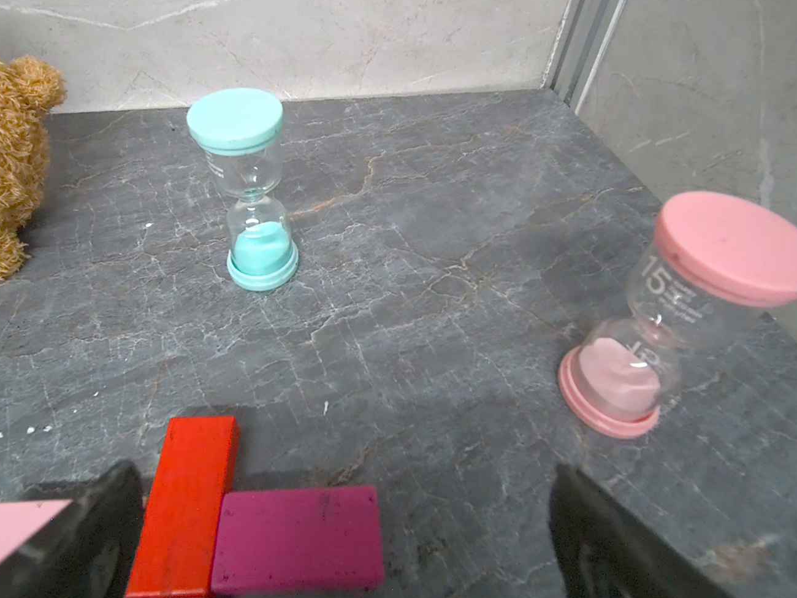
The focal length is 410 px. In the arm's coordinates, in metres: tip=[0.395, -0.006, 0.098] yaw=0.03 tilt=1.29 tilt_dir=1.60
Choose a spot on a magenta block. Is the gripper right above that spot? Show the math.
Magenta block: pixel (297, 538)
Spot straight below the gripper: (351, 566)
Offset right in the image ≈ -0.020 m
Offset up in the image ≈ 0.008 m
Image right, in the arm's axes = (cos(yaw), sin(yaw)) = (cos(0.03), sin(0.03)) = (1.000, 0.030)
Image up, in the arm's axes = (-sin(yaw), cos(yaw)) = (-0.030, 1.000)
Move = offset right · image right + offset up · image up = -0.020 · (1.000, 0.030) + 0.008 · (-0.030, 1.000) = (-0.020, 0.007) m
Goal = tip + move = (0.395, -0.006) + (-0.020, 0.007) = (0.375, 0.001) m
Length of the move = √((-0.020)² + 0.007²) = 0.021 m
Lined up (within 0.02 m)? 0.021 ≥ 0.02, so no
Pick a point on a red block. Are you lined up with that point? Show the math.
Red block: pixel (189, 503)
Spot straight below the gripper: (351, 566)
Offset right in the image ≈ -0.061 m
Offset up in the image ≈ 0.018 m
Image right, in the arm's axes = (cos(yaw), sin(yaw)) = (cos(0.03), sin(0.03)) = (1.000, 0.030)
Image up, in the arm's axes = (-sin(yaw), cos(yaw)) = (-0.030, 1.000)
Move = offset right · image right + offset up · image up = -0.061 · (1.000, 0.030) + 0.018 · (-0.030, 1.000) = (-0.062, 0.016) m
Goal = tip + move = (0.395, -0.006) + (-0.062, 0.016) = (0.333, 0.010) m
Length of the move = √((-0.062)² + 0.016²) = 0.064 m
Lined up (within 0.02 m)? 0.064 ≥ 0.02, so no
